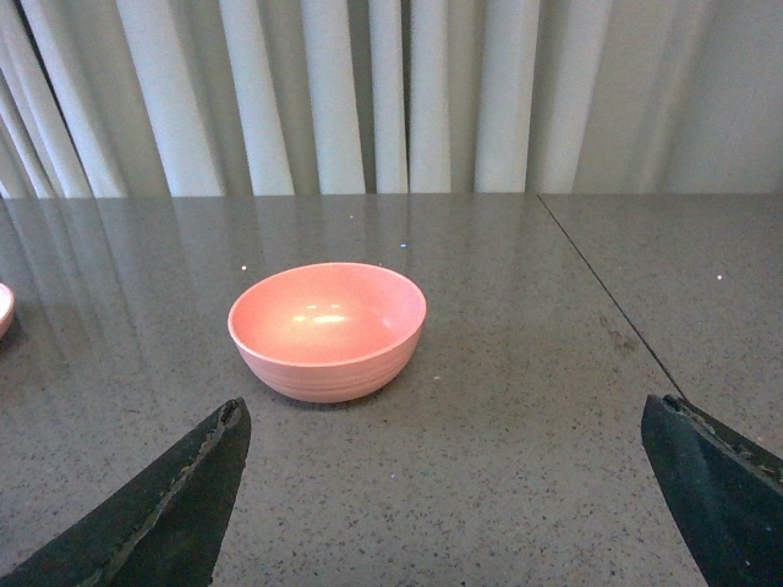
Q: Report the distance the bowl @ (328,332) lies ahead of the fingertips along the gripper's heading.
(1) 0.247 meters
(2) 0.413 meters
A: 1
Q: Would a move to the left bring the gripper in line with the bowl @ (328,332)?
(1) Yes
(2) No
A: 1
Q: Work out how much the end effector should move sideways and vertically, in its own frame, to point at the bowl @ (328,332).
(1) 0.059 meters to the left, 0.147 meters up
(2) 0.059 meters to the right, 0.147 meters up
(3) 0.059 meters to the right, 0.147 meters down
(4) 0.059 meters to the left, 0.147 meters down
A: 4
